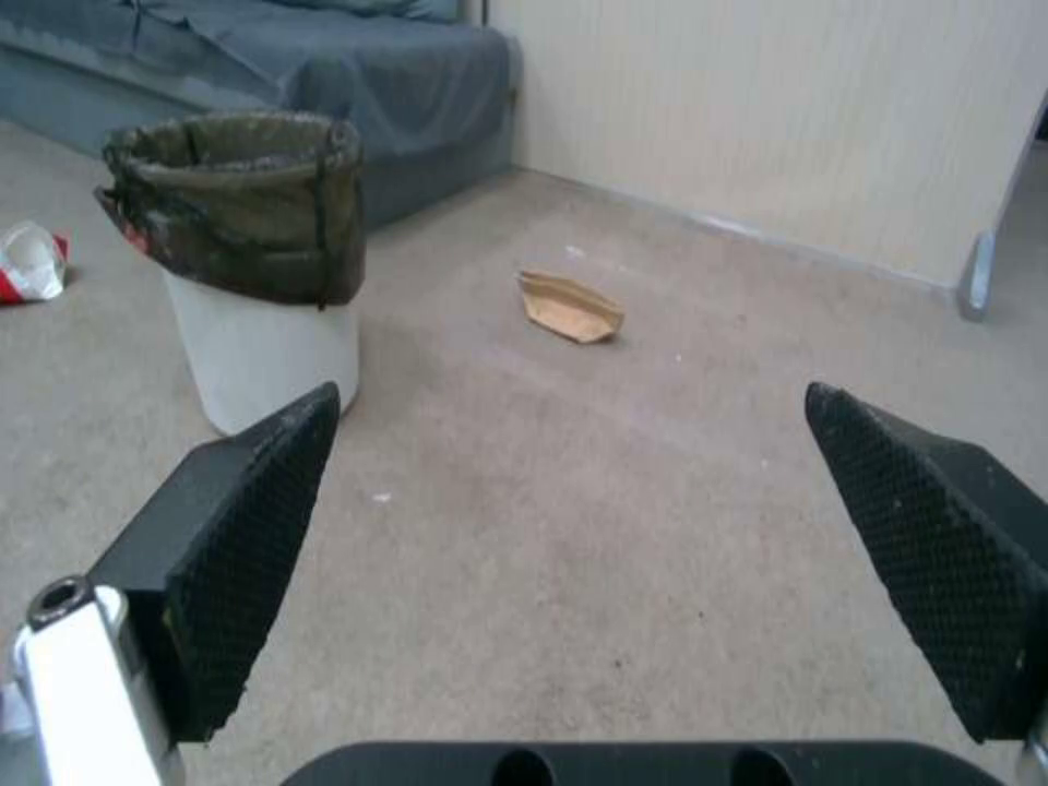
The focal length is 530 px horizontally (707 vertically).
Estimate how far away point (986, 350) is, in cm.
101.1
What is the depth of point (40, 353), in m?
0.740
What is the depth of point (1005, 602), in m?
0.074
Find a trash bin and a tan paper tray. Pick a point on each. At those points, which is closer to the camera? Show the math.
Trash bin: pixel (253, 263), depth ≈ 53.3 cm
Tan paper tray: pixel (569, 308), depth ≈ 93.5 cm
Compare the depths: 53.3 < 93.5
Answer: trash bin
